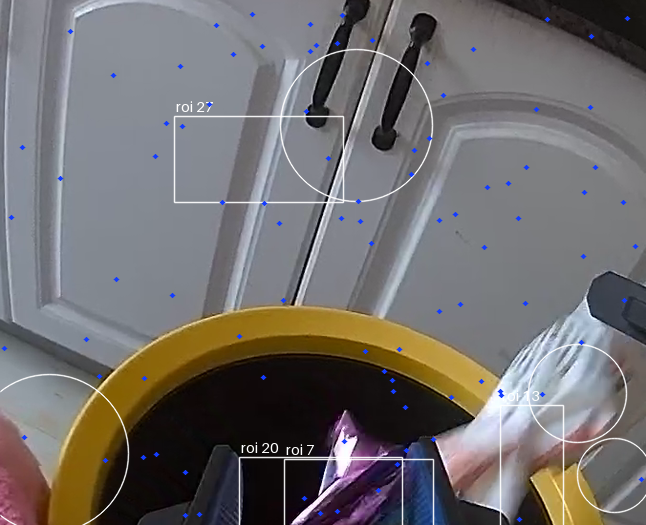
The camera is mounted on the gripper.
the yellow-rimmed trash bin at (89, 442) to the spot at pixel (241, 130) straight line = 15in.
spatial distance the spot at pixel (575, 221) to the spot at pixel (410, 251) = 6in.
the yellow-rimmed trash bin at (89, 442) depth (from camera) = 9in.
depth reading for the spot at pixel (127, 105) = 22in.
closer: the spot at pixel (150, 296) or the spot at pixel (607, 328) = The spot at pixel (607, 328).
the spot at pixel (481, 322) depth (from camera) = 23in.
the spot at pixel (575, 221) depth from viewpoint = 20in.
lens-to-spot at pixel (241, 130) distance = 21in.
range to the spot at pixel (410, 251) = 22in.
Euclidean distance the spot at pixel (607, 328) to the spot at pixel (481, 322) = 16in.
